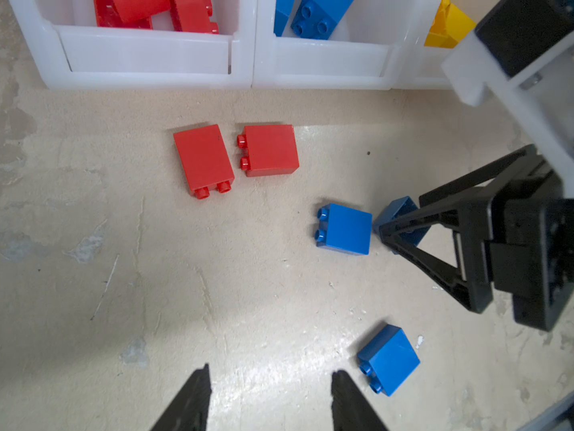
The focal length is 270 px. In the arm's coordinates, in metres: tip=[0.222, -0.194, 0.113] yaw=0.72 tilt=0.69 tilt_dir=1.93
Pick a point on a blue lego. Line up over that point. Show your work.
Blue lego: pixel (388, 358)
Spot straight below the gripper: (229, 336)
Error right in the picture: about 0.120 m
Error up in the picture: about -0.020 m
Picture right, in the arm's axes = (cos(yaw), sin(yaw)) = (cos(0.72), sin(0.72)) = (0.752, 0.659)
Picture up, in the arm's axes = (-sin(yaw), cos(yaw)) = (-0.659, 0.752)
Move = error right * picture right + error up * picture up = 0.120 * (0.752, 0.659) + (-0.020) * (-0.659, 0.752) = (0.103, 0.064) m
New position = tip + move = (0.222, -0.194) + (0.103, 0.064) = (0.325, -0.130) m
Length of the move = sqrt(0.103^2 + 0.064^2) = 0.121 m
Already lined up (within 0.02 m)? 0.121 >= 0.02, so no
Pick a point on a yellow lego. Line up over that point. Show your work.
Yellow lego: pixel (452, 25)
Spot straight below the gripper: (229, 336)
Error right in the picture: about 0.188 m
Error up in the picture: about 0.245 m
Picture right, in the arm's axes = (cos(yaw), sin(yaw)) = (cos(0.72), sin(0.72)) = (0.752, 0.659)
Picture up, in the arm's axes = (-sin(yaw), cos(yaw)) = (-0.659, 0.752)
Move = error right * picture right + error up * picture up = 0.188 * (0.752, 0.659) + 0.245 * (-0.659, 0.752) = (-0.020, 0.308) m
New position = tip + move = (0.222, -0.194) + (-0.020, 0.308) = (0.202, 0.114) m
Length of the move = sqrt((-0.020)^2 + 0.308^2) = 0.309 m
Already lined up (within 0.02 m)? 0.309 >= 0.02, so no
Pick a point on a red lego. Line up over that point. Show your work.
Red lego: pixel (201, 147)
Spot straight below the gripper: (229, 336)
Error right in the picture: about -0.024 m
Error up in the picture: about 0.120 m
Picture right, in the arm's axes = (cos(yaw), sin(yaw)) = (cos(0.72), sin(0.72)) = (0.752, 0.659)
Picture up, in the arm's axes = (-sin(yaw), cos(yaw)) = (-0.659, 0.752)
Move = error right * picture right + error up * picture up = -0.024 * (0.752, 0.659) + 0.120 * (-0.659, 0.752) = (-0.097, 0.074) m
New position = tip + move = (0.222, -0.194) + (-0.097, 0.074) = (0.125, -0.120) m
Length of the move = sqrt((-0.097)^2 + 0.074^2) = 0.122 m
Already lined up (within 0.02 m)? 0.122 >= 0.02, so no
